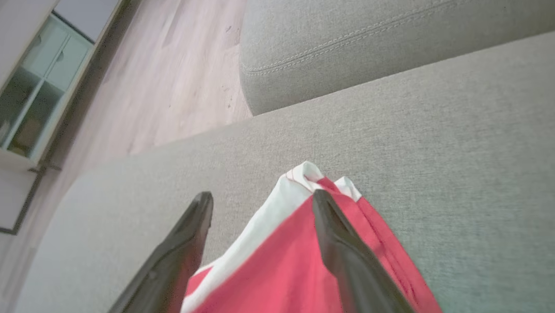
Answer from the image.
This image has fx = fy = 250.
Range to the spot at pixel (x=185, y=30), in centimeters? 146.9
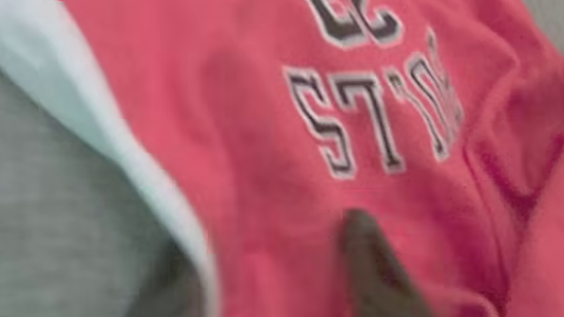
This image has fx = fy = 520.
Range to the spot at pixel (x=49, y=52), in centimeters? 8.7
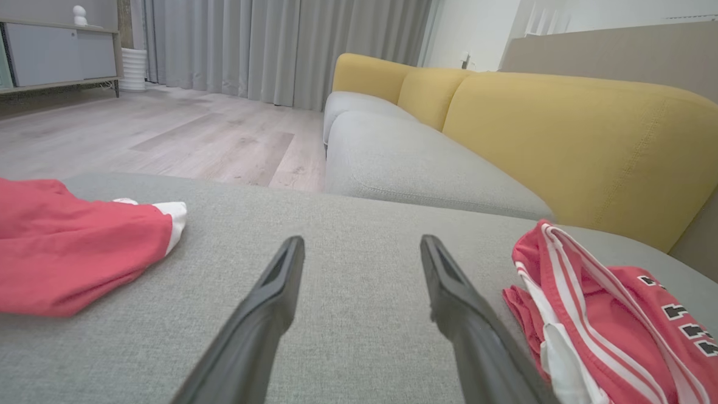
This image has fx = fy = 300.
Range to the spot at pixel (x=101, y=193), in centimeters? 35.9
